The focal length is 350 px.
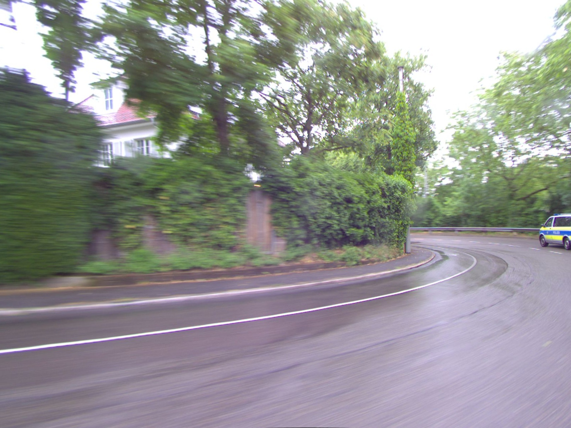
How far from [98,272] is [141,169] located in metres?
2.52

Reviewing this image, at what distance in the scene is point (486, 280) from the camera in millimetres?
9378

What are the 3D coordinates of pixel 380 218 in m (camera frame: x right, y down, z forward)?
(4.32, 0.21, 15.65)

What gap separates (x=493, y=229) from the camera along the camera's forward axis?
3612cm

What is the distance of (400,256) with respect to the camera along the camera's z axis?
50.5ft

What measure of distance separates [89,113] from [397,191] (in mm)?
12286

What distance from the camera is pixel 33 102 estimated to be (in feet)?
23.5

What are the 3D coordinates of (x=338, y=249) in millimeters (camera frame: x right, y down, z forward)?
(2018, 1288, 13175)

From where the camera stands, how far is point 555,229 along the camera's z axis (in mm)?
19761

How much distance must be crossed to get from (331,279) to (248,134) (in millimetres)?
4730

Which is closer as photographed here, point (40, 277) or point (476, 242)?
point (40, 277)

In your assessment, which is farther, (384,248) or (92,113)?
(384,248)

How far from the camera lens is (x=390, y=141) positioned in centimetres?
1883

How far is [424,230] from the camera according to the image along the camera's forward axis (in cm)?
4262

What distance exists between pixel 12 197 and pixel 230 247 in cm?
481

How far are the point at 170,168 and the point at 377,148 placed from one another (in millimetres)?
16729

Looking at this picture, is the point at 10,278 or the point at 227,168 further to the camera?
the point at 227,168

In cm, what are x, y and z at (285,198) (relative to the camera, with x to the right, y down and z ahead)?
(2, -48, 1097)

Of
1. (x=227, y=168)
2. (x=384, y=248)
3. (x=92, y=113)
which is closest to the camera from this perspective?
(x=92, y=113)

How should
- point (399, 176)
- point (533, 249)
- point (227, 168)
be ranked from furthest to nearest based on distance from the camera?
point (533, 249) > point (399, 176) > point (227, 168)

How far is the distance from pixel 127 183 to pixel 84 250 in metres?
1.90

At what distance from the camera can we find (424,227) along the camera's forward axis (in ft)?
153

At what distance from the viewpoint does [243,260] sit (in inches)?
385
